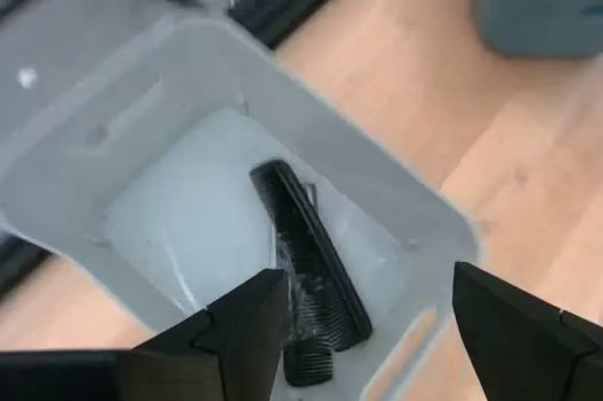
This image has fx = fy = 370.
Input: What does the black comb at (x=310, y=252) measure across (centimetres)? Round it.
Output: 3 centimetres.
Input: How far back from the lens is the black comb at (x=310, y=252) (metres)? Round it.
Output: 0.23 metres.
